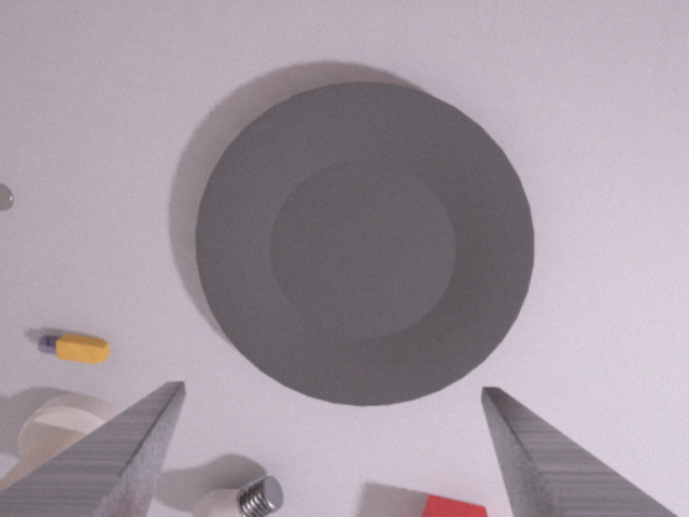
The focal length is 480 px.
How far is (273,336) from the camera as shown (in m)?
0.34

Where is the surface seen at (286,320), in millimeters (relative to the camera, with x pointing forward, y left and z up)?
(342, 41, -44)

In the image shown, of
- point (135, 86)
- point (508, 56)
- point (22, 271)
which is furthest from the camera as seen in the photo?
point (22, 271)

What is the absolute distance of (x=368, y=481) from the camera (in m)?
0.39

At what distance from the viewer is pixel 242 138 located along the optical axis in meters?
0.29

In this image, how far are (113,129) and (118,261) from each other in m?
0.09

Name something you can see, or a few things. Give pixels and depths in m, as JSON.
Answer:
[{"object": "bulb", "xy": [242, 501], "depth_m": 0.367}, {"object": "plug", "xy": [75, 348], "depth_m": 0.356}, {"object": "plate", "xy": [365, 243], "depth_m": 0.324}]

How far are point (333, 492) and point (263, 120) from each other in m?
0.29

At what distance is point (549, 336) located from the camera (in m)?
0.34

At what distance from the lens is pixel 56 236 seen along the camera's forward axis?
0.34m

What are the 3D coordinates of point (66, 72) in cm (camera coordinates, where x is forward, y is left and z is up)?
(30.8, 17.7, 11.8)

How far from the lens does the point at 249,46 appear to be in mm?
296

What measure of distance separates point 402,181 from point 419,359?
0.12 metres

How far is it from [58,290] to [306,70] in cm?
24.0

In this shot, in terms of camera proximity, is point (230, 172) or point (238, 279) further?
point (238, 279)

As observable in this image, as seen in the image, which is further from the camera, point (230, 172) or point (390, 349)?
point (390, 349)

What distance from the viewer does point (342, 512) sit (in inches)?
15.72

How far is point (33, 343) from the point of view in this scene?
1.220ft
